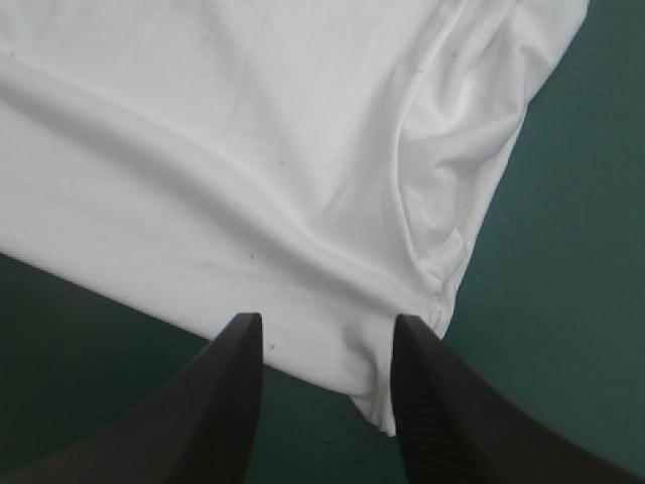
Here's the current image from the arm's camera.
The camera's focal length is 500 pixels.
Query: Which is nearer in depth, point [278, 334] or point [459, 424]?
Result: point [459, 424]
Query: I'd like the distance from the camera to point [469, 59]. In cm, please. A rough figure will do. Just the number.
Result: 28
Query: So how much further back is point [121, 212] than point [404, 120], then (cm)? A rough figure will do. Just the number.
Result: 5
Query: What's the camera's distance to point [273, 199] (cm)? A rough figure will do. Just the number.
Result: 29
